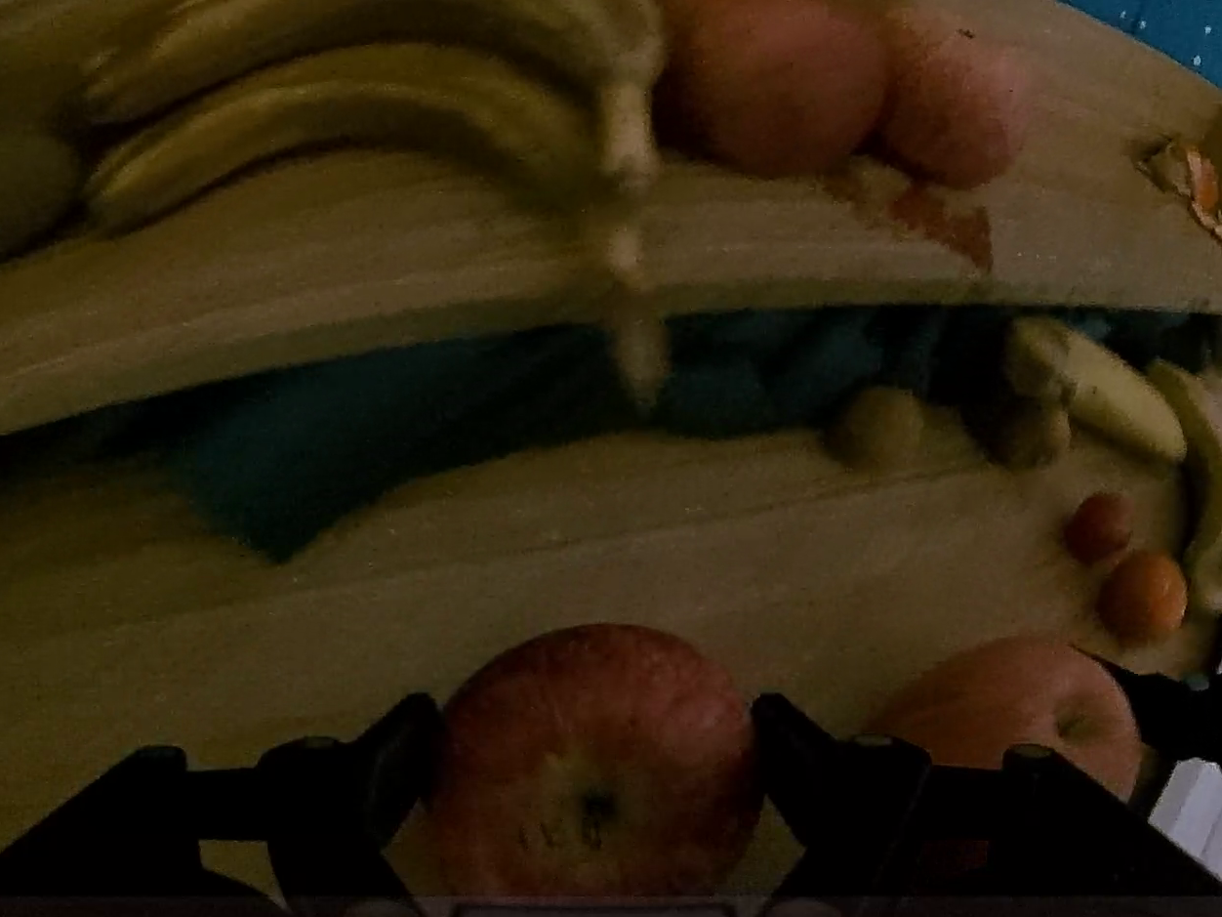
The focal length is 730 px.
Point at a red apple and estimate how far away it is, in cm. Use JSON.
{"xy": [595, 762], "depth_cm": 11.4}
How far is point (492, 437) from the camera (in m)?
0.198
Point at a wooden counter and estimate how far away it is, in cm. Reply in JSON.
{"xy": [296, 601], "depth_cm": 18.5}
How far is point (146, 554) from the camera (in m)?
0.185
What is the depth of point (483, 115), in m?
0.155
